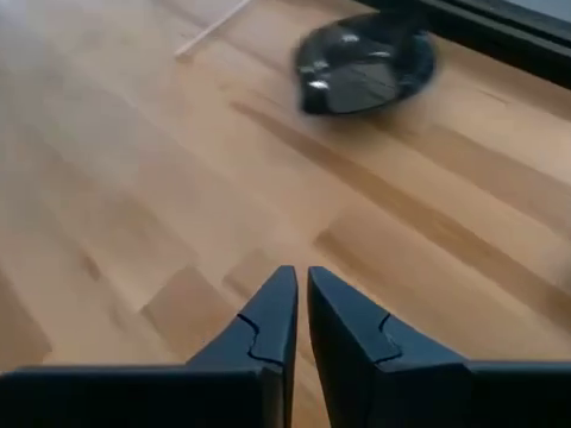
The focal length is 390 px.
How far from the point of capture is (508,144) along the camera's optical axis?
23.5cm

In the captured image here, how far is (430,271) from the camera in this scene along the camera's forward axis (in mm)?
202

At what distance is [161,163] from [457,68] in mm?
213

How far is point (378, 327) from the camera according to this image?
70 millimetres

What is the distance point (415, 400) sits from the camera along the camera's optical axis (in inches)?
1.84

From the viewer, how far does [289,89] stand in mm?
277

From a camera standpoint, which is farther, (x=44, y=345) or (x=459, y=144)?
(x=459, y=144)

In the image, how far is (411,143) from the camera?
24.3 centimetres

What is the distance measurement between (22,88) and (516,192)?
1.226 feet

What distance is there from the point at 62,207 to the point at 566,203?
301 mm

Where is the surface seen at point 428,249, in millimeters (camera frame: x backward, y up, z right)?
(-208, -19, 76)

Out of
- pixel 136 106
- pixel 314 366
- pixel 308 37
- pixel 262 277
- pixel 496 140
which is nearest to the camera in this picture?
pixel 314 366

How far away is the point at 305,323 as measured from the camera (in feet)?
0.641

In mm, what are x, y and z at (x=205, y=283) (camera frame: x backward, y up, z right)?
(-211, -39, -45)

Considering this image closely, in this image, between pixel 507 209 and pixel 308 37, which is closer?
pixel 507 209

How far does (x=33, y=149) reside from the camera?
0.276 meters

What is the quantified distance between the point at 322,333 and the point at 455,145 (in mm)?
192
